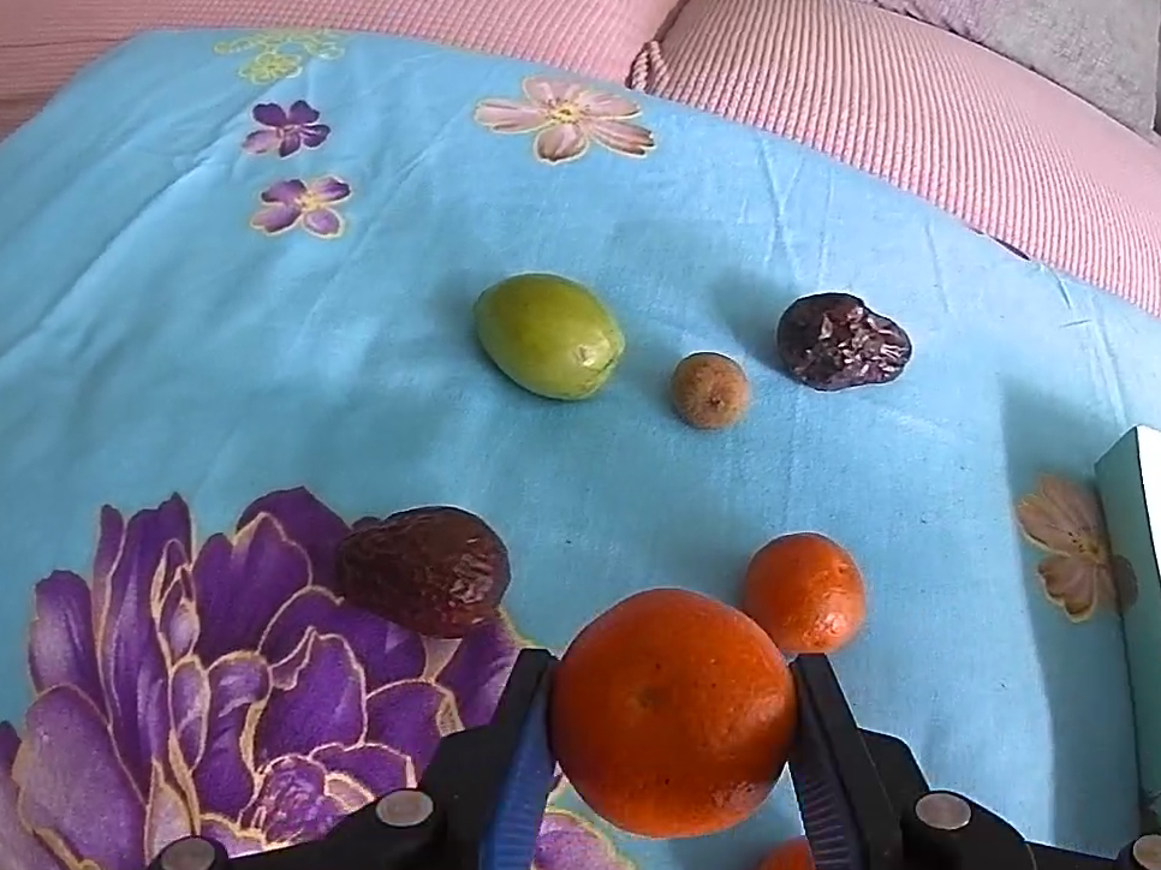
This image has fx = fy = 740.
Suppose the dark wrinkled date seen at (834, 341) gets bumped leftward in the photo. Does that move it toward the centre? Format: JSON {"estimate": "yes"}
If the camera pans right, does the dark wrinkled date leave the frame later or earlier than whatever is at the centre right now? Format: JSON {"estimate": "later"}
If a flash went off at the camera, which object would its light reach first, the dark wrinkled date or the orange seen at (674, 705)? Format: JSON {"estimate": "the orange"}
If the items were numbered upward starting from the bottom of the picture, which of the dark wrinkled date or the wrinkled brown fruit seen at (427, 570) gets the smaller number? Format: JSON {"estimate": "the wrinkled brown fruit"}
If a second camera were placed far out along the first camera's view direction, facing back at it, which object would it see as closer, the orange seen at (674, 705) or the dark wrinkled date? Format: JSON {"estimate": "the dark wrinkled date"}
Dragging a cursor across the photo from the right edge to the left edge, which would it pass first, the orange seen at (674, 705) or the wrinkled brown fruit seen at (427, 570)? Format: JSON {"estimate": "the orange"}
